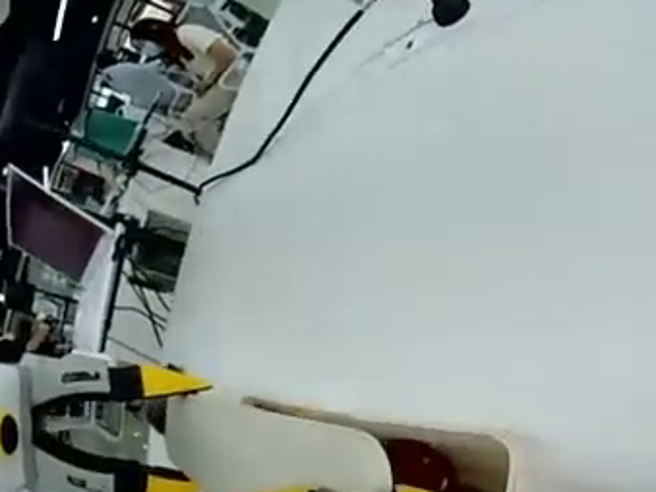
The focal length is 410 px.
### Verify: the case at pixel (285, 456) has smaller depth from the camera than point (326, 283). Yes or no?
yes

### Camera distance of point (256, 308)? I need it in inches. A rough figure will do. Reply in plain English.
The estimated depth of point (256, 308) from the camera is 16in.

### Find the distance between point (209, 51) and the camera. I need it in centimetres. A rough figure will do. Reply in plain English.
The distance between the lens and point (209, 51) is 199cm.

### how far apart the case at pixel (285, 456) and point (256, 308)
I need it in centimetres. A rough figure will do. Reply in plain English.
Measured in 3D, the distance from the case at pixel (285, 456) to point (256, 308) is 27cm.

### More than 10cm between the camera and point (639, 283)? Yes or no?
yes

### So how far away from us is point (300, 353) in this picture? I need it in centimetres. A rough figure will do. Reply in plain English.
The estimated depth of point (300, 353) from the camera is 31cm.

